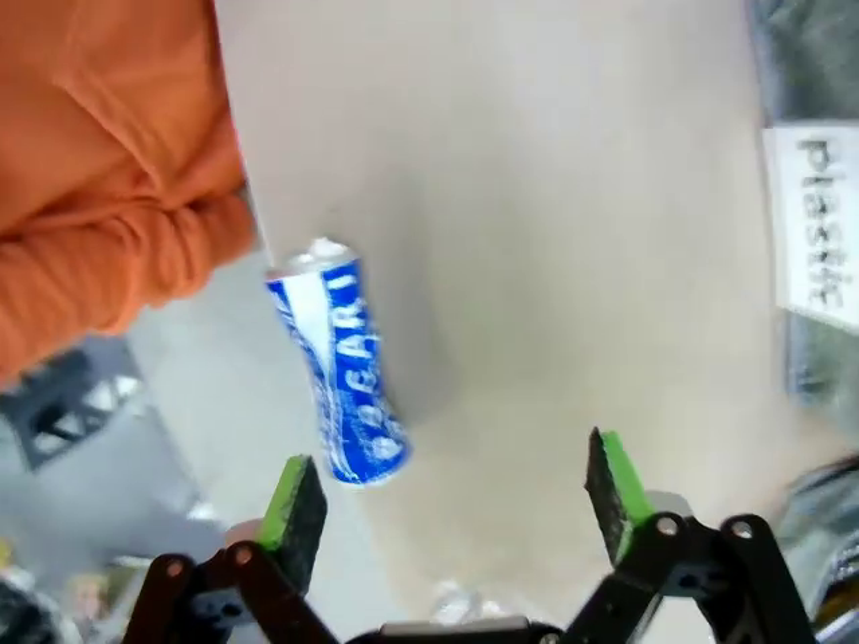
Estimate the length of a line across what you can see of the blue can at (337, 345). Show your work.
Real span ~ 13.8 cm
Opposite edges: (305, 250), (384, 480)
Span in pixels = sqrt((384 - 305)**2 + (480 - 250)**2) = 243 px
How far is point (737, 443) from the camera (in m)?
0.28
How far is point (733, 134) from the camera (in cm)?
22.0
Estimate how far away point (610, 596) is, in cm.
7.3
